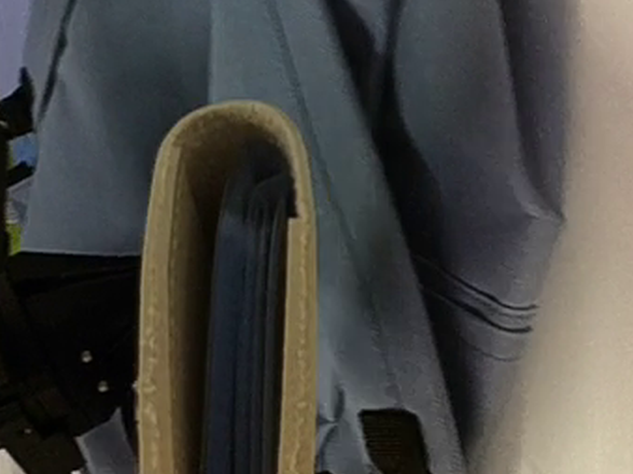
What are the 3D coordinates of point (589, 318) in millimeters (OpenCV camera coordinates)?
(77, 24, 170)

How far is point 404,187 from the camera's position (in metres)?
0.183

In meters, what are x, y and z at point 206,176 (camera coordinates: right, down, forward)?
(-0.016, -0.009, 0.090)

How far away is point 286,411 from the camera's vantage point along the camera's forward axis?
7.3cm

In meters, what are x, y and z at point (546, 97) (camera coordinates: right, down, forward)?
(0.066, -0.038, 0.173)

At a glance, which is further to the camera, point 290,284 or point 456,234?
point 456,234

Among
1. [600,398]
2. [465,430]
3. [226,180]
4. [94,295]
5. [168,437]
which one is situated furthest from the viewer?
[94,295]

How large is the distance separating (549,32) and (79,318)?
0.184 m

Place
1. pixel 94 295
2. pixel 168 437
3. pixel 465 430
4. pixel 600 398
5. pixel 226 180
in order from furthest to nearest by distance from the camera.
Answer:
pixel 94 295 → pixel 465 430 → pixel 600 398 → pixel 226 180 → pixel 168 437

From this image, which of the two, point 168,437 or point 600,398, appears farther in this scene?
point 600,398

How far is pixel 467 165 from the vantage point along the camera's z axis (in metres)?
0.171

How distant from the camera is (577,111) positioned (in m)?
0.171

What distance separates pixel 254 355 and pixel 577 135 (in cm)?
12.9

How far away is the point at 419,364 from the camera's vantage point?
0.172 m

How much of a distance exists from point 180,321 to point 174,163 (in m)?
0.021

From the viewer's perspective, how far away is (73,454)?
215 mm

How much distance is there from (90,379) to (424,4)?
6.73 inches

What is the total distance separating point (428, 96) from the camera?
0.172 meters

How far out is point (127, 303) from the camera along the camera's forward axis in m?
0.239

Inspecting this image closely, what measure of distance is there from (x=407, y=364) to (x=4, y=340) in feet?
0.440

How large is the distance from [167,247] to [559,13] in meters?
0.145

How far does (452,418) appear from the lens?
17.5 cm
